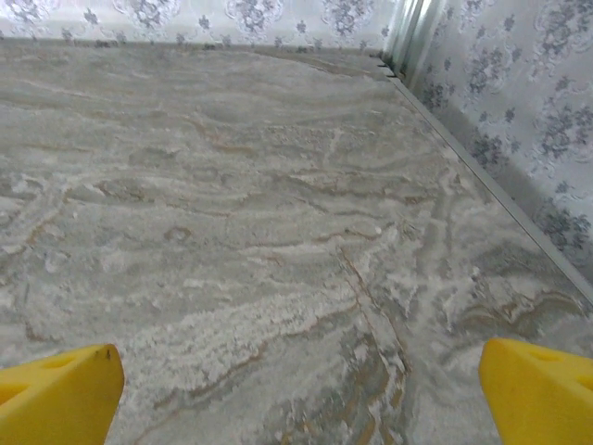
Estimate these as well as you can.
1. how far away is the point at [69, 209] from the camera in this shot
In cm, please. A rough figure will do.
21 cm
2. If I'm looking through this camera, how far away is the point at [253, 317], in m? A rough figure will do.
0.18 m
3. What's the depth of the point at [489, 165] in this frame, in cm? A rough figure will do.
39 cm
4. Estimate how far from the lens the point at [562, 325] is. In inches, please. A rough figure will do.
8 in
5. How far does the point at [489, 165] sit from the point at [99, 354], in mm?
405 mm
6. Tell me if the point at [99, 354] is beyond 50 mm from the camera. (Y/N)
Y
